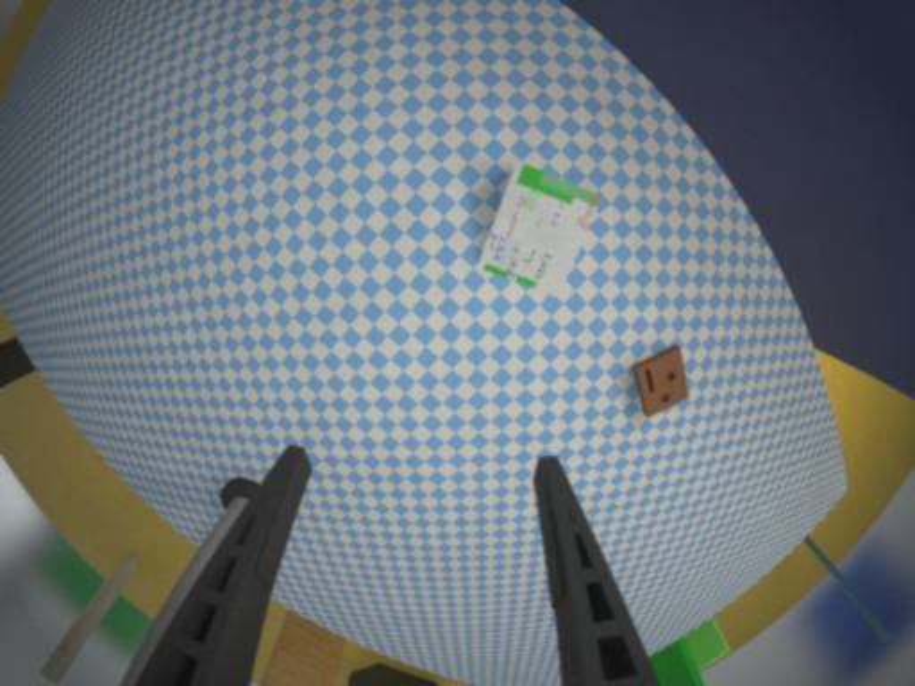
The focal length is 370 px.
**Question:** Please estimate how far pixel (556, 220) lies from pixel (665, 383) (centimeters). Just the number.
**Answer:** 21.3

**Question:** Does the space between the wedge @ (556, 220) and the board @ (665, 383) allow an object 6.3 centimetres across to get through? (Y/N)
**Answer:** Y

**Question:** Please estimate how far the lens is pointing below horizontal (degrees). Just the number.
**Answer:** 73

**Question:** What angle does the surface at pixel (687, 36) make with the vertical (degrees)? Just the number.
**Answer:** 0

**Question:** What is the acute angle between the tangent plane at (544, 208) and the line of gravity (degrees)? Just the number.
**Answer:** 77

